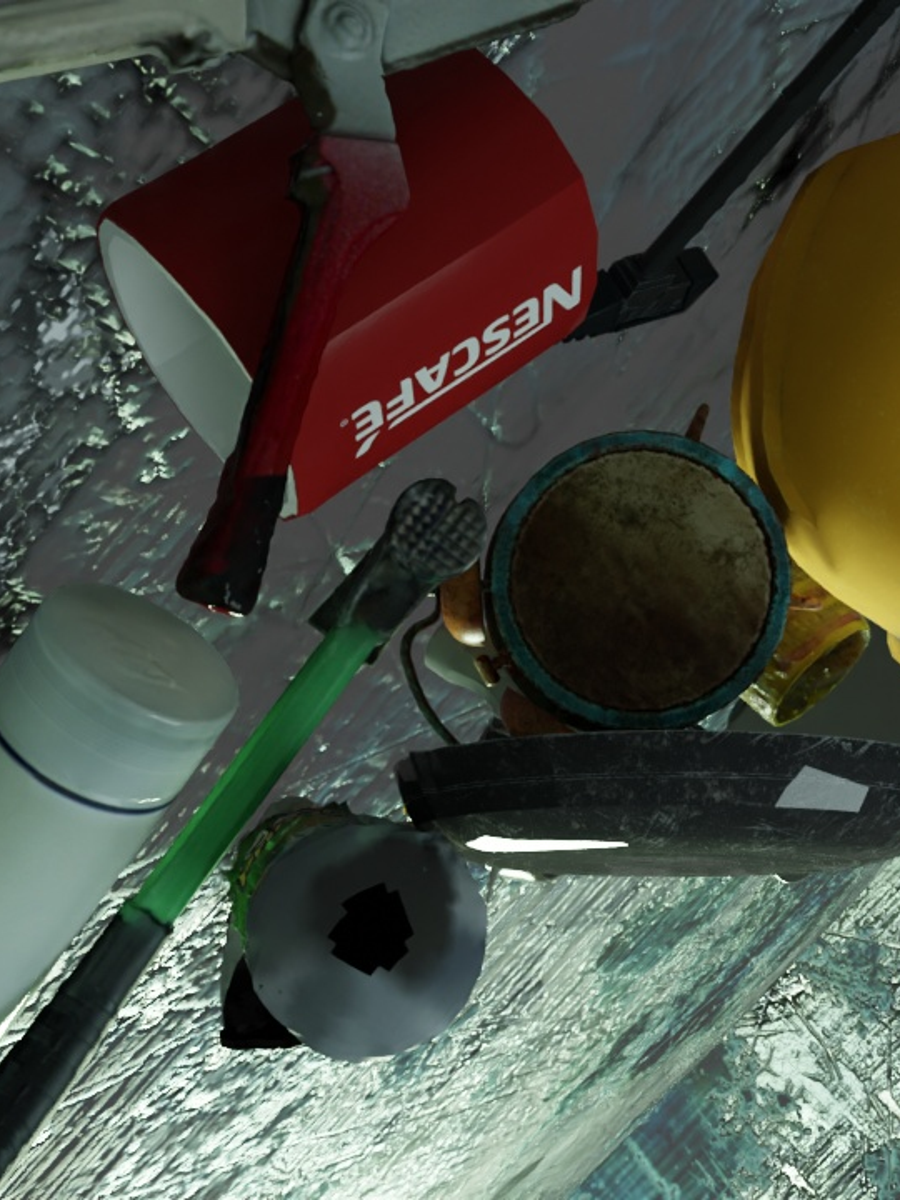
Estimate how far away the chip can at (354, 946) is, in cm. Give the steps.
Opposite edges: (228, 929), (487, 929)
Actual size across the view ≈ 9.3 cm
Size in pixels = 487 − 228 = 259 px
Focal length ≈ 1530 px
Depth = focal length × actual size ÷ size in pixels = 1530 × 9.3 ÷ 259 = 54.9 cm
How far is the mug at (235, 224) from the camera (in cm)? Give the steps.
Opposite edges: (165, 392), (557, 132)
Actual size across the view ≈ 12.4 cm
Size in pixels = √((557 − 165)² + (392 − 132)²) = 470 px
Depth = focal length × actual size ÷ size in pixels = 1530 × 12.4 ÷ 470 = 40.4 cm
